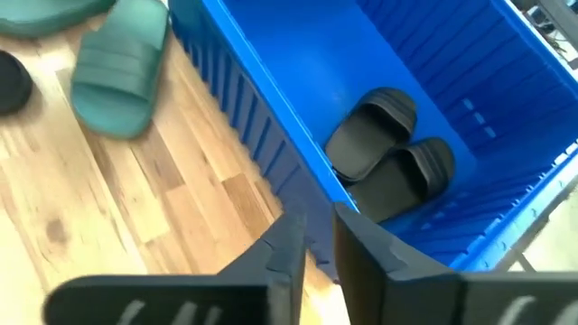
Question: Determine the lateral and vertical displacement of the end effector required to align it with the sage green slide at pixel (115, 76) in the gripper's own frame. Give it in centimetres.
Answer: 24.6 centimetres to the left, then 2.9 centimetres up

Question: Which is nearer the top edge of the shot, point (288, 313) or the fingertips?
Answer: the fingertips

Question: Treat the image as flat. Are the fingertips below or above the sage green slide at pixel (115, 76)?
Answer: below

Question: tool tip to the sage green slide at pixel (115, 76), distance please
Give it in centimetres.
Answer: ~39.1 centimetres

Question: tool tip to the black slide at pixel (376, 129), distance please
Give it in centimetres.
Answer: ~42.6 centimetres

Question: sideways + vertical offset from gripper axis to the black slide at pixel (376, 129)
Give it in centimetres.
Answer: 13.1 centimetres to the right, then 6.7 centimetres down

